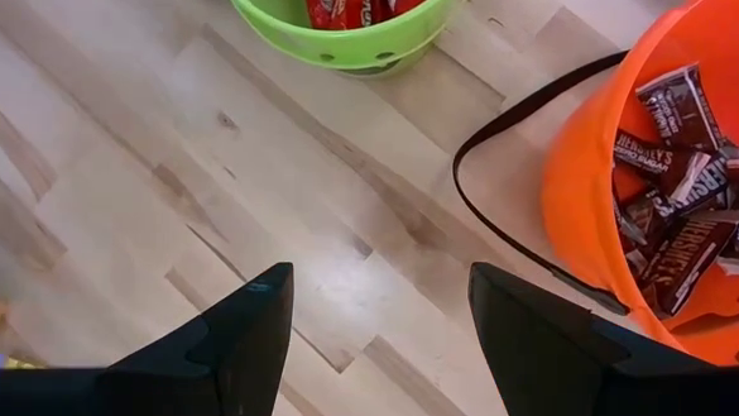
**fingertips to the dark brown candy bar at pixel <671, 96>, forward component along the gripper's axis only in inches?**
Around 6.6 inches.

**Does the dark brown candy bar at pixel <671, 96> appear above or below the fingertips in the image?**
Above.

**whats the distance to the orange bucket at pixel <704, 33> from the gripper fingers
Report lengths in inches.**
Around 8.7 inches.

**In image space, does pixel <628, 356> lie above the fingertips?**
No.

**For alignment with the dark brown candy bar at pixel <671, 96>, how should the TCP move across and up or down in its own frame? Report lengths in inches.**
Right: 7.4 inches; up: 1.4 inches.

